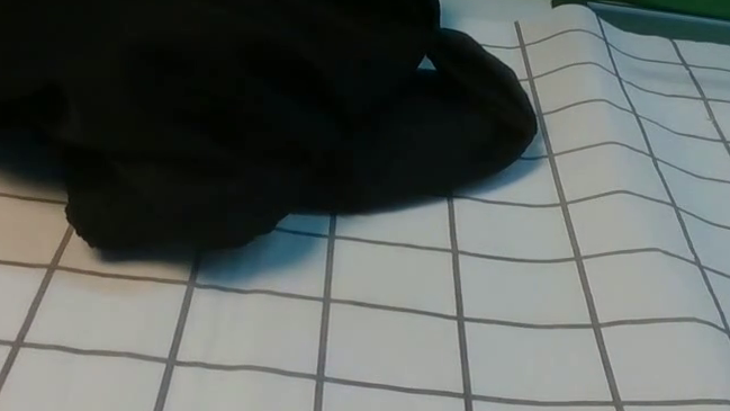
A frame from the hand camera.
How far does the camera sit from the spot at (362, 244)? I need it in centimetres. Round it. Tell me briefly. Answer: 39 cm.
If you measured from the camera, how much farther would the spot at (462, 59) be than the spot at (255, 200)? I need it in centimetres. Round it. Tell me briefly. Answer: Around 11 cm deeper.
Under 18 cm from the camera, the spot at (257, 238)? True or false? Answer: False.
How far away from the viewer does the spot at (394, 250) sit? I need it in centimetres. Round it. Tell me briefly. Answer: I'd say 39 cm.
Tell me the distance between the spot at (394, 250) and the spot at (432, 71). I need it in centimetres. Round it. Tell me briefly. Answer: Estimated: 12 cm.
